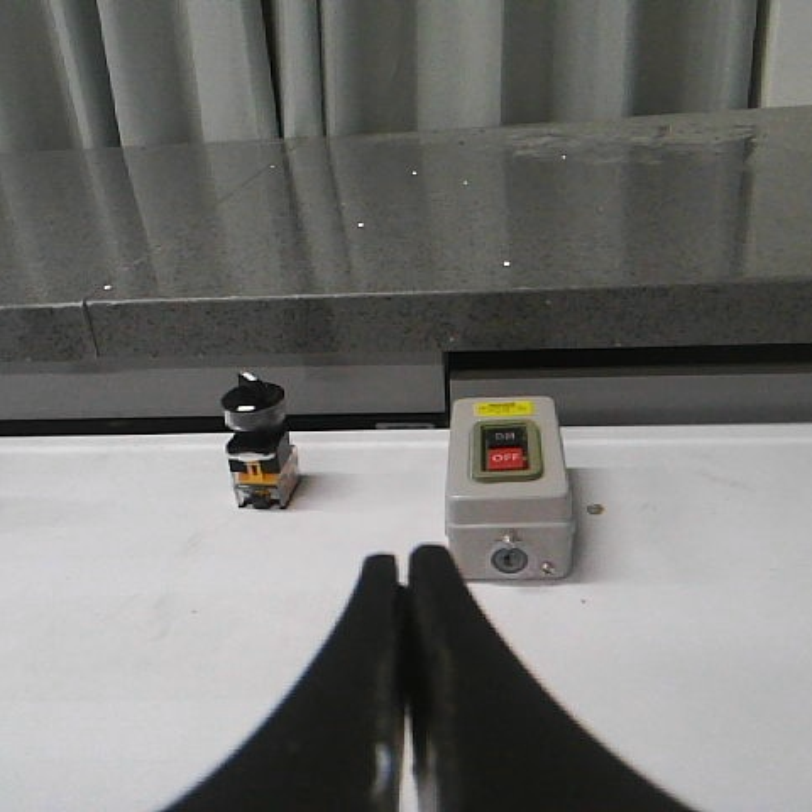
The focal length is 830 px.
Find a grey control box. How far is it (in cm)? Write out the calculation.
Position in the image: (508, 482)
Endpoints: (447, 488), (569, 488)
Size in the image = 569 - 447 = 122 px
True size ≈ 5.5 cm
Distance from the camera = focal length × true size / size in the image = 830 × 5.5 / 122 = 37.4 cm
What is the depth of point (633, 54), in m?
1.037
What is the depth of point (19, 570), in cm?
43.7
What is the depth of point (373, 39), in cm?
106.1
